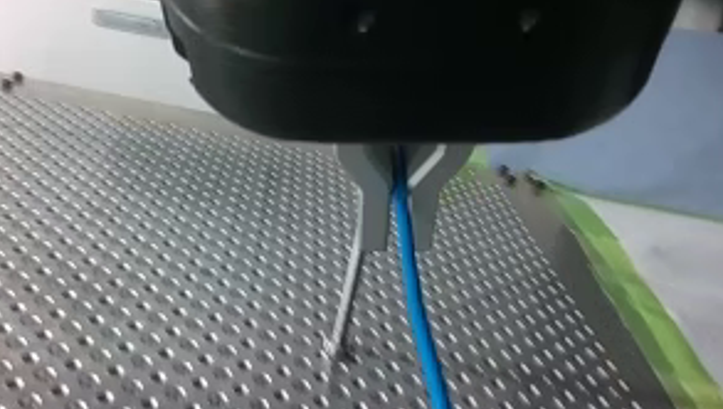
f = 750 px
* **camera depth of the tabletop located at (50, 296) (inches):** 16
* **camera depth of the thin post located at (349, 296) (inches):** 16
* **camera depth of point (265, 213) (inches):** 22
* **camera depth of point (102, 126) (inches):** 26
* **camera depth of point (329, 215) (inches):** 23
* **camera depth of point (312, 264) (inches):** 20
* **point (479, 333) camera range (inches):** 18
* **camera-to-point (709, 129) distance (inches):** 41
